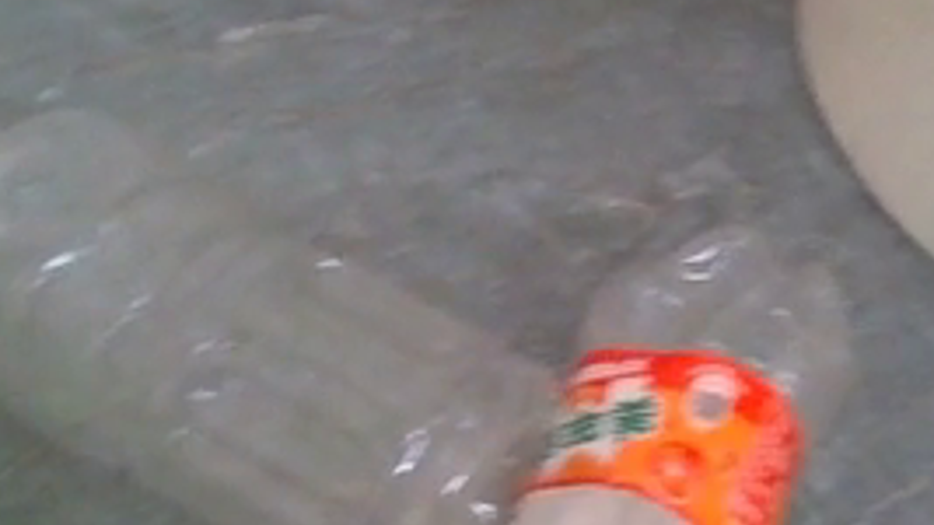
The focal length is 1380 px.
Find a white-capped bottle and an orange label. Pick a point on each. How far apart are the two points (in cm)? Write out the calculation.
White-capped bottle: at (334, 418), depth ≈ 25.6 cm
Orange label: at (690, 432), depth ≈ 29.3 cm
Difference across the image ≈ 6.7 cm
Depth difference = 29.3 - 25.6 = 3.7 cm
Total distance = sqrt(difference across the image^2 + depth difference^2) = sqrt(6.7^2 + 3.7^2) = 7.7 cm
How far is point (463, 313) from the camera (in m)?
0.358
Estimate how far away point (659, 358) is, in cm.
30.8
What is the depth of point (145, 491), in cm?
30.0
